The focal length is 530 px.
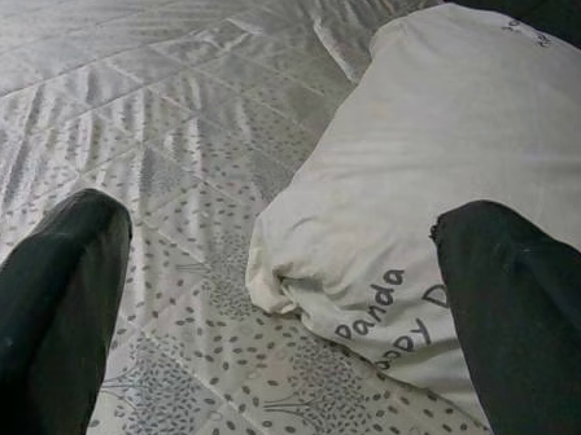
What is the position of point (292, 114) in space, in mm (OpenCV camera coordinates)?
(3, -153, 776)

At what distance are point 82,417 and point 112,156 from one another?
0.60 meters

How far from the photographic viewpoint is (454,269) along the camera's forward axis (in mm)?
102

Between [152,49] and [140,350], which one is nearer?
[140,350]

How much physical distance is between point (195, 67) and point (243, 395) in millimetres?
539

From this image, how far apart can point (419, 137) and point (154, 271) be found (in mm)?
297

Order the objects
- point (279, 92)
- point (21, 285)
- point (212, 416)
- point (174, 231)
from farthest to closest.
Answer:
point (279, 92) > point (174, 231) > point (212, 416) > point (21, 285)

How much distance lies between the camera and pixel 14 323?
0.06 meters

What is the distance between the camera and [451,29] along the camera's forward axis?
2.381 ft

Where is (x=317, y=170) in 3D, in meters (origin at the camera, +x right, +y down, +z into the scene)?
(0.027, -0.048, 0.538)

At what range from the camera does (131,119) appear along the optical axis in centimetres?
68.9

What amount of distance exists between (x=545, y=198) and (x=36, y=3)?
84.7 cm

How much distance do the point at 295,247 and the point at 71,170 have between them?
297mm

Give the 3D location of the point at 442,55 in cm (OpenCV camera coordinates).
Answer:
(18.6, -19.9, 65.3)

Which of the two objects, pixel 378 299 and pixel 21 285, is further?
pixel 378 299

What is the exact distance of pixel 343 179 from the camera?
1.681ft

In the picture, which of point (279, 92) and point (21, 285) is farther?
point (279, 92)

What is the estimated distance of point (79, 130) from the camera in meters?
0.66

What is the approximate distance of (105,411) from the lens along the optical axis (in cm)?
42.1

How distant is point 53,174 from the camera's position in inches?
23.29

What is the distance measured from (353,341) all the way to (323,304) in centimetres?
4.1

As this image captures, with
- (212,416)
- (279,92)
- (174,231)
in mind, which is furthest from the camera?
(279,92)

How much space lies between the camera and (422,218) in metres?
0.47
